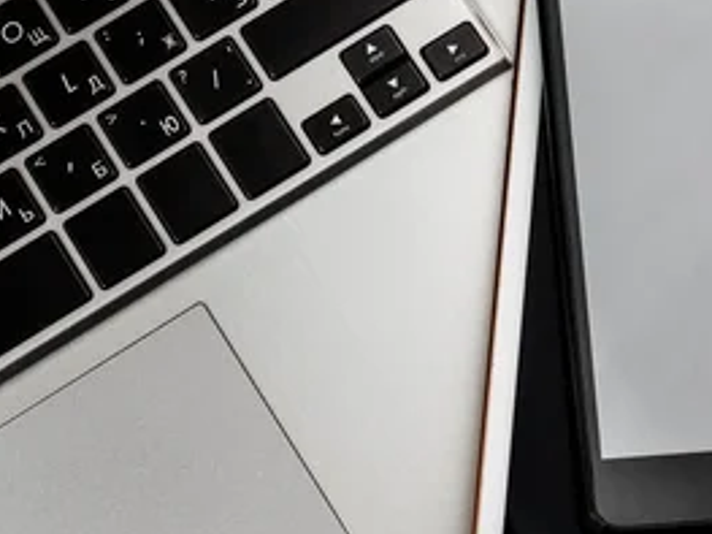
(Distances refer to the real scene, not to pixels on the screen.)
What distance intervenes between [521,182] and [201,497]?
5.1 inches

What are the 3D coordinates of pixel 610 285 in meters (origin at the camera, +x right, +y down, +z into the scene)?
(0.08, 0.01, 0.46)

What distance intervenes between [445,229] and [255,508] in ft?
0.32

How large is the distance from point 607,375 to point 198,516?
124 millimetres

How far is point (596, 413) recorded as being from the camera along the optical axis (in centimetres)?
45

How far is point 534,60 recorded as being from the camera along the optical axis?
1.54 ft

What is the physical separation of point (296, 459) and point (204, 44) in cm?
12

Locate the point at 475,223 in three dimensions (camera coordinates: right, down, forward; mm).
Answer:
(35, -13, 467)

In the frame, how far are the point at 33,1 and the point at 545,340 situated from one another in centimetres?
18

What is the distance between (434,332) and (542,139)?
67mm

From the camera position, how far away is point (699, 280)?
1.50ft

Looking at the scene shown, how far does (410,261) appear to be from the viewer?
46 cm

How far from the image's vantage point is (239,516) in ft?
1.48

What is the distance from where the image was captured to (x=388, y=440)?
0.45 m

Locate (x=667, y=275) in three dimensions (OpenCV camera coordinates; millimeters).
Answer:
(92, 2, 459)

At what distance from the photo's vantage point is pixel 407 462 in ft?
1.49

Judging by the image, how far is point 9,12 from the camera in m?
0.47

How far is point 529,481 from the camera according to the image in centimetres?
46
